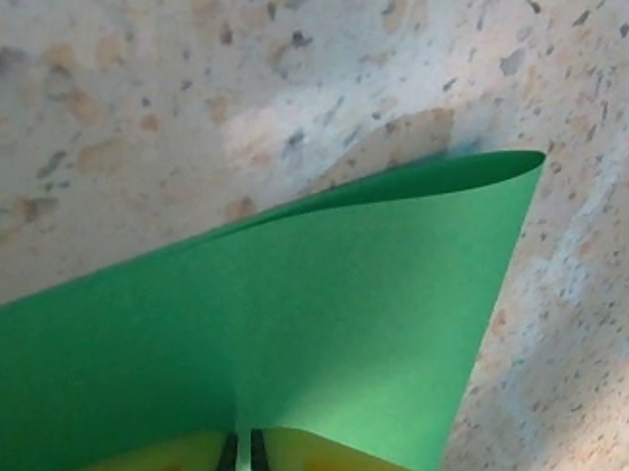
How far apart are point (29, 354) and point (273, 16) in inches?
1.44

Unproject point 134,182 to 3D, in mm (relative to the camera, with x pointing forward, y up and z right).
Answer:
(64, 5, -16)

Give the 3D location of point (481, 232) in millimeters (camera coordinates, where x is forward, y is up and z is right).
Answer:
(105, 1, 22)

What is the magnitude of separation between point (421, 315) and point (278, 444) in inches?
1.26

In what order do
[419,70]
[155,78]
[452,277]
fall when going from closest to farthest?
[155,78]
[419,70]
[452,277]

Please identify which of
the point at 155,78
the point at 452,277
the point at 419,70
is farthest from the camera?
the point at 452,277

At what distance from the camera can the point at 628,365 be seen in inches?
8.11

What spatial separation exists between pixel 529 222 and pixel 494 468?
0.072 meters

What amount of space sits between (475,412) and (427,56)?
0.275 ft

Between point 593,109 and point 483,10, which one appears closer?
point 483,10

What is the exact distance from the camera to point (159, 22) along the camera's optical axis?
58 millimetres

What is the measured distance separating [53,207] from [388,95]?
0.129 feet

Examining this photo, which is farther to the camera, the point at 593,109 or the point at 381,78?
the point at 593,109

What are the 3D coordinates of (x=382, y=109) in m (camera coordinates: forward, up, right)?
(0.083, 0.014, 0.007)

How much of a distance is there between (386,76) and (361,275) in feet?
0.081

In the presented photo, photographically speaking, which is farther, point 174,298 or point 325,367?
point 325,367

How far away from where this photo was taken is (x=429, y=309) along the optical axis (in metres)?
0.107

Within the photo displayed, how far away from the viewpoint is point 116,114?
59 millimetres

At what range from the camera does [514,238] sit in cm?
11.1

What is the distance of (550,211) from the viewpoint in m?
0.126

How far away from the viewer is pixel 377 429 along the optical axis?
11.5 centimetres

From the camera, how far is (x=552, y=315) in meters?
0.150

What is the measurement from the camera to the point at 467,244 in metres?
0.104
